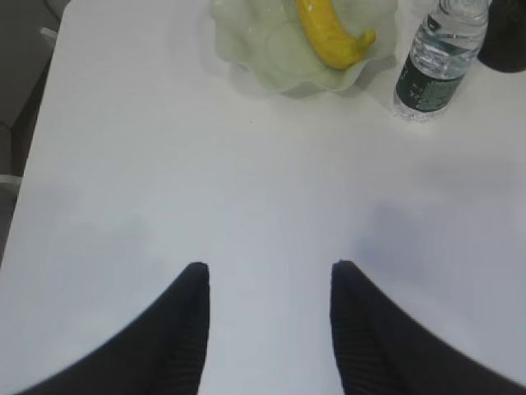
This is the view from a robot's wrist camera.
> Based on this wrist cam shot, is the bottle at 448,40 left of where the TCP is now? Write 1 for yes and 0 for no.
0
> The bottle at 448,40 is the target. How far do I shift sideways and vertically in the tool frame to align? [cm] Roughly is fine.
Shift 16 centimeters right and 6 centimeters up.
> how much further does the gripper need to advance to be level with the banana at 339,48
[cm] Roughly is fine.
It's 38 centimeters.
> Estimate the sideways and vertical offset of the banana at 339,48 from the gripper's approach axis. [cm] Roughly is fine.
You'd move 8 centimeters right and 5 centimeters up.
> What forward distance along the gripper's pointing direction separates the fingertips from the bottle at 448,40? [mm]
Roughly 282 millimeters.
